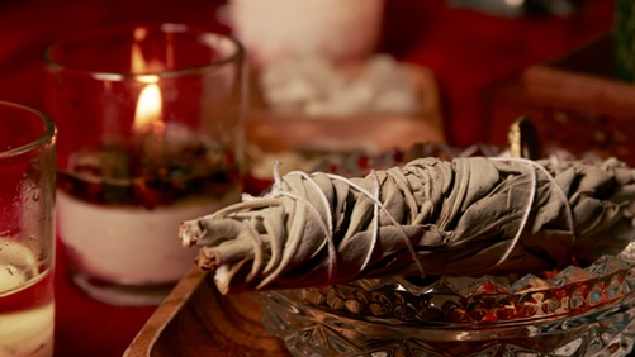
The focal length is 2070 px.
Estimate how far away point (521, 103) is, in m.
0.660
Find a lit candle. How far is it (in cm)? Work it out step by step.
Location: (136, 224)
Edge pixels: (113, 282), (156, 80)
Span in the image = √((156 − 113)² + (282 − 80)²) = 207 px
Physical span ≈ 5.7 cm
Depth = focal length × physical span / span in the image = 2070 × 5.7 / 207 = 57.0 cm
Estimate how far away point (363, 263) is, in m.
0.474
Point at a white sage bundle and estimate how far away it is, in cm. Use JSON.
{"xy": [420, 220], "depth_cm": 48.0}
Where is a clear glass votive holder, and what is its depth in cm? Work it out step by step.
Location: (141, 151)
Edge pixels: (115, 303), (164, 24)
Span in the image = √((164 − 115)² + (303 − 24)²) = 283 px
Physical span ≈ 7.9 cm
Depth = focal length × physical span / span in the image = 2070 × 7.9 / 283 = 57.8 cm
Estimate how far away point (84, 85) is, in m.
0.572
